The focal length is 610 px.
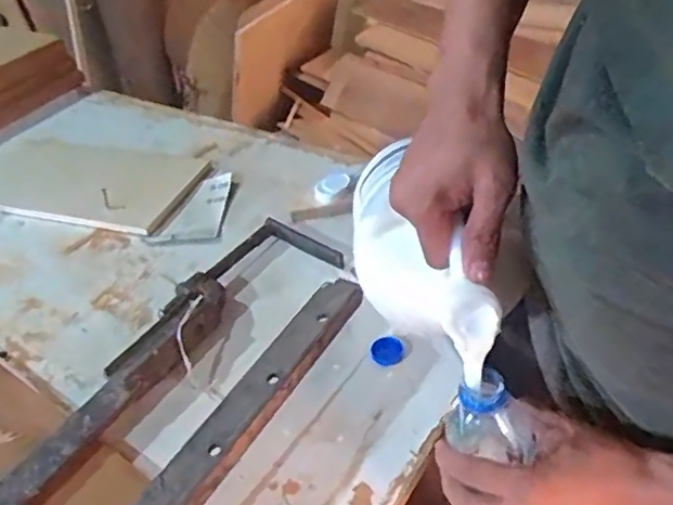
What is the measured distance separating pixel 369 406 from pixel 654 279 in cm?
32.6

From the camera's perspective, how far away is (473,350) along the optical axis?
0.383 meters

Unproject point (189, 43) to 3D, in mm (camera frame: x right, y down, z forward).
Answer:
(-480, -679, 1982)

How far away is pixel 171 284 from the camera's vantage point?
2.309ft

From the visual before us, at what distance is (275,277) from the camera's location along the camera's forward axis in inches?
27.37

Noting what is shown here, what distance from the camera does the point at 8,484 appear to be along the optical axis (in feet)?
1.662

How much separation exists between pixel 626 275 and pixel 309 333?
31.5cm

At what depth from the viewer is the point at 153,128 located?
3.168 ft

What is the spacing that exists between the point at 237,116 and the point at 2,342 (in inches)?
42.37

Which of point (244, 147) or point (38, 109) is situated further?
point (38, 109)

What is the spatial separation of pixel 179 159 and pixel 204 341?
0.371 meters

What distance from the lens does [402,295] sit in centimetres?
48.3

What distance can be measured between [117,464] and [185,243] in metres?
0.298

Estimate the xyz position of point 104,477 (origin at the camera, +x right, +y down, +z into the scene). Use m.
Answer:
(-0.199, 0.193, 0.523)

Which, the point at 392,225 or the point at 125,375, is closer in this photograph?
the point at 392,225

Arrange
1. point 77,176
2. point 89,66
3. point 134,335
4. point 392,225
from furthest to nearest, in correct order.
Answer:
point 89,66
point 77,176
point 134,335
point 392,225

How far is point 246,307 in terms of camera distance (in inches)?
25.85

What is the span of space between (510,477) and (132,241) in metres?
0.545

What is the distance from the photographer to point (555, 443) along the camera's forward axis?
1.328ft

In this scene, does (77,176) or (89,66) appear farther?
(89,66)

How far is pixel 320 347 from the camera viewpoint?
21.13 inches

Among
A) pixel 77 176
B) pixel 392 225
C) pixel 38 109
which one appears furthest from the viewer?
pixel 38 109

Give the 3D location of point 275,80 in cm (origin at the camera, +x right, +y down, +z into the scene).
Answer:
(-17.0, -48.2, 170.4)
